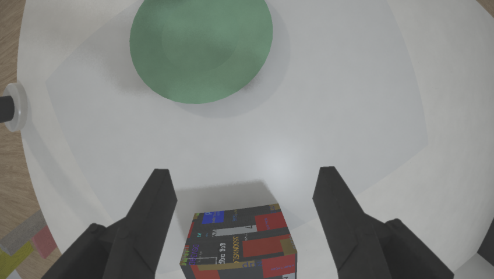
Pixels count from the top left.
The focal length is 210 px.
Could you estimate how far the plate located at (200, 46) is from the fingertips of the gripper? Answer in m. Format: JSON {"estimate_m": 0.178}
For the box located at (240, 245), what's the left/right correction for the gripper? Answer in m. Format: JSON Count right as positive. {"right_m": -0.005}
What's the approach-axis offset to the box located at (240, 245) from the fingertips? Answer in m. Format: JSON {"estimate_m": 0.035}
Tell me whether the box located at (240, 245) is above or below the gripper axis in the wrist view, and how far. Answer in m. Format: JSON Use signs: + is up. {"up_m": -0.115}
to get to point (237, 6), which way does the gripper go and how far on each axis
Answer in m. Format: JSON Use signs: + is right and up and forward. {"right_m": -0.007, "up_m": 0.110, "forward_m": 0.171}
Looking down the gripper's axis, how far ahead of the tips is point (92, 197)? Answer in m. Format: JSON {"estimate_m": 0.101}
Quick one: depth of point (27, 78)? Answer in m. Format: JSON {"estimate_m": 0.201}
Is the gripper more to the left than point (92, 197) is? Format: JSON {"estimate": false}
